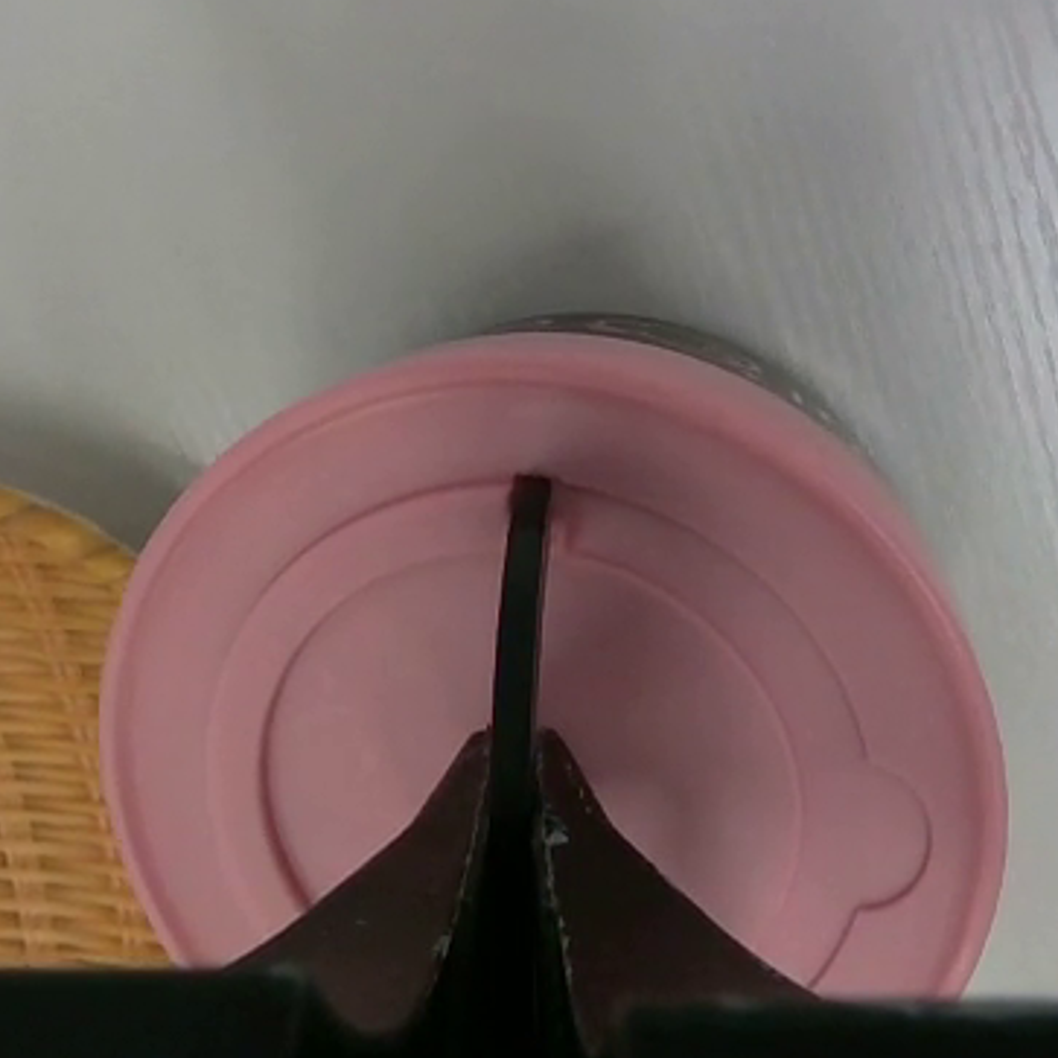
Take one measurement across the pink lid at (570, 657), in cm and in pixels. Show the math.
Physical size ≈ 10.8 cm
Edge pixels: (115, 635), (979, 678)
Size in the image = √((979 - 115)² + (678 - 635)²) = 865 px
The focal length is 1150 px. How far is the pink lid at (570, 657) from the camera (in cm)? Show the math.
Depth = focal length × physical size / size in the image = 1150 × 10.8 / 865 = 14.4 cm
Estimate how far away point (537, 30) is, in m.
0.183
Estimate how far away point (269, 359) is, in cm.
21.1
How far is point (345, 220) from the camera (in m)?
0.200
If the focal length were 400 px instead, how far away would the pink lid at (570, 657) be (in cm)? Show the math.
Depth = focal length × physical size / size in the image = 400 × 10.8 / 865 = 5.0 cm
